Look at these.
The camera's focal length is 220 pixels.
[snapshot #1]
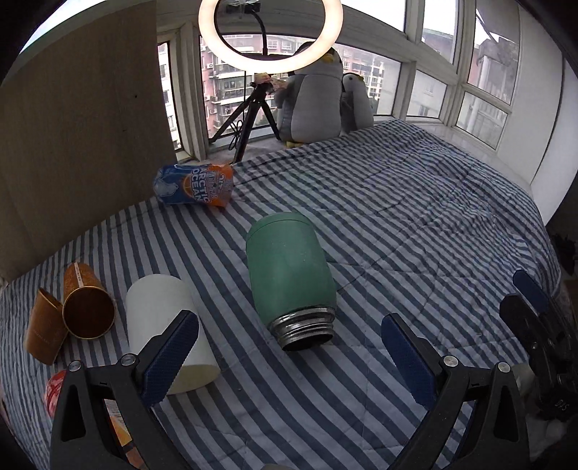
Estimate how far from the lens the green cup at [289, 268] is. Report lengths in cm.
18.6cm
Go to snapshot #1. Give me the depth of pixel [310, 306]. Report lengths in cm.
16.9cm
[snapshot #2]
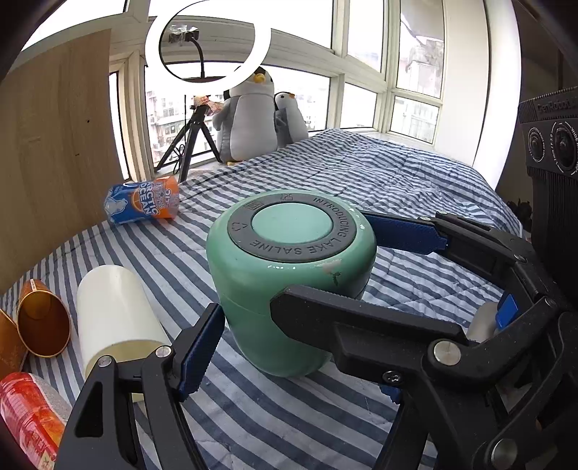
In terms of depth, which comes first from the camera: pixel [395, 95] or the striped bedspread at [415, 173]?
The striped bedspread at [415, 173]
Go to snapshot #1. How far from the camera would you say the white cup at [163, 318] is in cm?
14.7cm
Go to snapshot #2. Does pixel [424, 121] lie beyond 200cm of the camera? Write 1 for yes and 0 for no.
0
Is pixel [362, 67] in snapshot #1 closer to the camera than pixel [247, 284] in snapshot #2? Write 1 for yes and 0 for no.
0
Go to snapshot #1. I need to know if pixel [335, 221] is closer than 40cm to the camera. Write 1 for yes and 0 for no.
1
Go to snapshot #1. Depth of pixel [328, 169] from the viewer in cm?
42.6cm
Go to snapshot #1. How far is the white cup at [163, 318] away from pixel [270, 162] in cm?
36.8cm
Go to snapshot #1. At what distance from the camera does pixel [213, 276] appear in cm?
25.2cm
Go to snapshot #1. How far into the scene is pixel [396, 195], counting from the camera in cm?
37.8cm
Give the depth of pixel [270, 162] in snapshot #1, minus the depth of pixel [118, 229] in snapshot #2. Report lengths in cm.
15.0cm
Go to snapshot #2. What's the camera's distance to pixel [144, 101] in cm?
34.3cm
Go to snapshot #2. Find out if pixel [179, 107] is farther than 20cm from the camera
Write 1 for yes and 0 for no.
1
